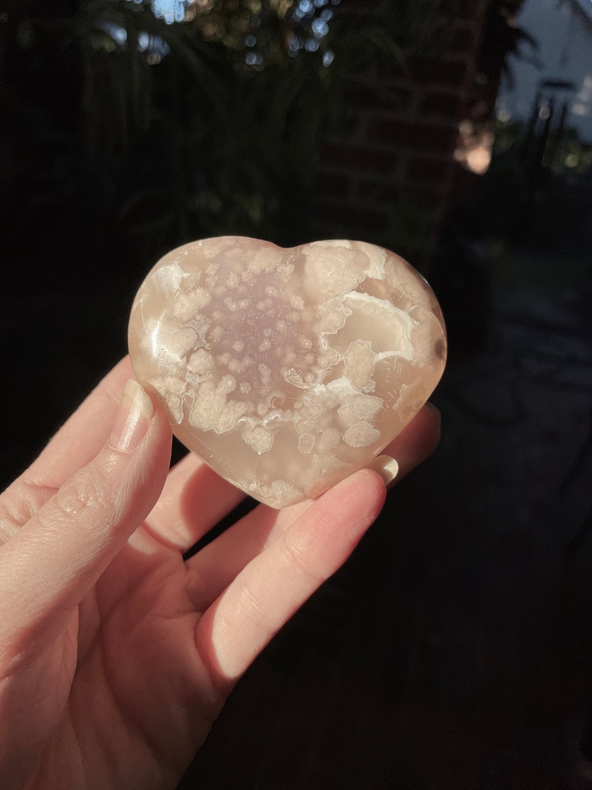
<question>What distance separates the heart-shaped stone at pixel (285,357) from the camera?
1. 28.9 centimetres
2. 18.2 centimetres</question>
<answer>2.</answer>
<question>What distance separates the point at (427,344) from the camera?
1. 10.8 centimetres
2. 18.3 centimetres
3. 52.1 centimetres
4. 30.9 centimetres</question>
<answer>2.</answer>
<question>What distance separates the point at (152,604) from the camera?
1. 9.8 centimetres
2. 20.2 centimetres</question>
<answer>2.</answer>
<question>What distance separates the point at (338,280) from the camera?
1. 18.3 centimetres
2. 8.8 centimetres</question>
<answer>1.</answer>
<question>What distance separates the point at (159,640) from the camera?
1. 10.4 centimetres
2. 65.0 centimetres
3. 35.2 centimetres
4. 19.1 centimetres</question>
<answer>4.</answer>
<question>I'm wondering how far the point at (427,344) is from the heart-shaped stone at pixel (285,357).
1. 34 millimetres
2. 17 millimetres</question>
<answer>1.</answer>
